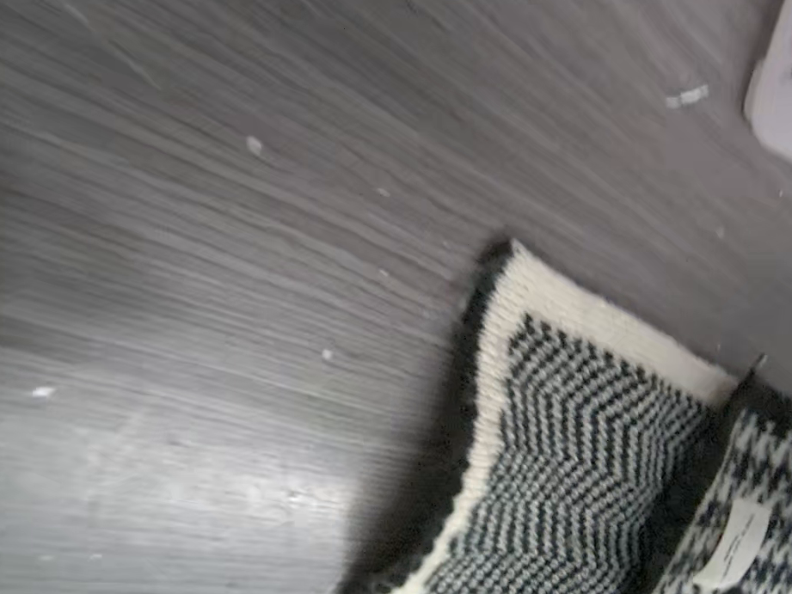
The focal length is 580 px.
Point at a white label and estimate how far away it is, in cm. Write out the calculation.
Pixel: (747, 518)
Endpoints: (713, 589), (758, 504)
Size in pixels = √((758 − 713)² + (589 − 504)²) = 96 px
Actual size ≈ 4.5 cm
Depth = focal length × actual size ÷ size in pixels = 580 × 4.5 ÷ 96 = 27.2 cm
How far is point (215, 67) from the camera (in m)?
0.13
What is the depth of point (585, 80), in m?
0.19
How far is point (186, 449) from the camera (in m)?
0.15
